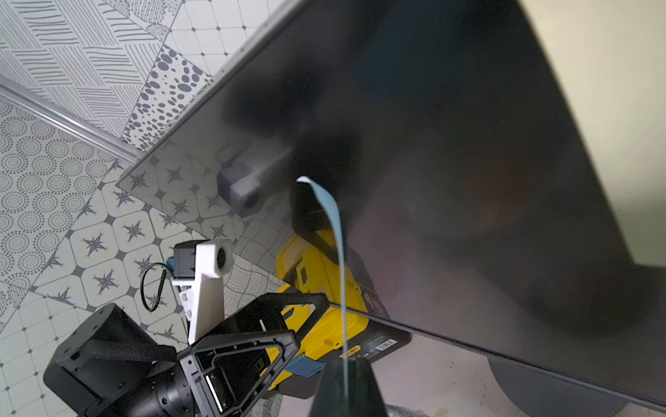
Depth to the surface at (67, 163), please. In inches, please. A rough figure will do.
Approximately 32 inches
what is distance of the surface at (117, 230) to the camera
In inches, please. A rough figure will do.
Approximately 33 inches
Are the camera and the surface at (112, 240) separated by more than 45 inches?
No
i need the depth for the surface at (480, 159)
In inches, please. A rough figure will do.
Approximately 4 inches
